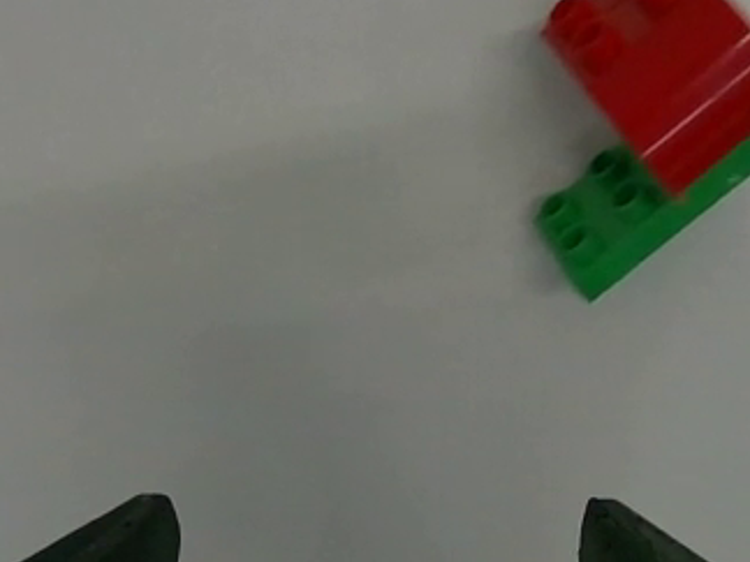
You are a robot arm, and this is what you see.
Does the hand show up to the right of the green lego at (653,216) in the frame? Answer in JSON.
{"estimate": false}
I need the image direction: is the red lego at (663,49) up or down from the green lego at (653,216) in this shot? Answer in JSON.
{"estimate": "up"}
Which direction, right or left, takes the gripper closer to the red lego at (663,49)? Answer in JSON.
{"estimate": "right"}
